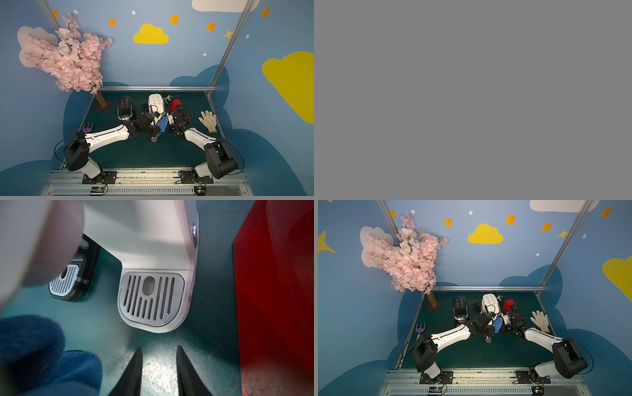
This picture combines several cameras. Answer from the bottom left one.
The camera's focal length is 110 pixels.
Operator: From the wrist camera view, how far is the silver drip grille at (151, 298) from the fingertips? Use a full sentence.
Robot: The distance separating the silver drip grille at (151, 298) from the fingertips is 78 mm.
